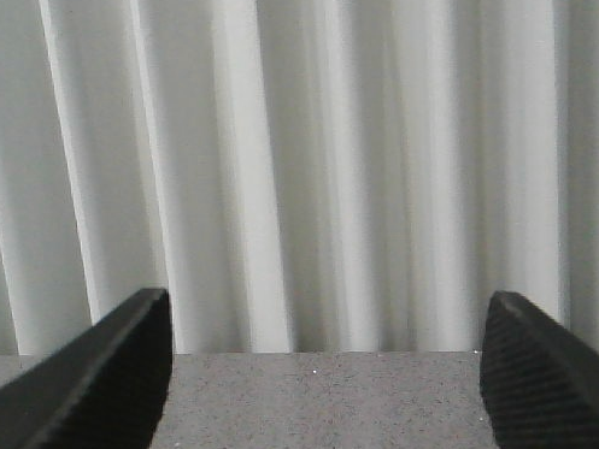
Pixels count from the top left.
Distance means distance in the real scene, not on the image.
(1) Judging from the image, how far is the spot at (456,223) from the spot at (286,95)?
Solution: 27.9 cm.
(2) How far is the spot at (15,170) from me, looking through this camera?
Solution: 87.9 cm.
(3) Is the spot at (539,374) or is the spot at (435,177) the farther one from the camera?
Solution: The spot at (435,177).
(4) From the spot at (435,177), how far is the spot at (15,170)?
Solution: 59.0 cm.
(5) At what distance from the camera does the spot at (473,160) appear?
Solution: 76.5 cm.
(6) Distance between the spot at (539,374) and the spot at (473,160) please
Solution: 70.5 cm.
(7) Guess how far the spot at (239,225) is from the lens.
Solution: 86.1 cm.
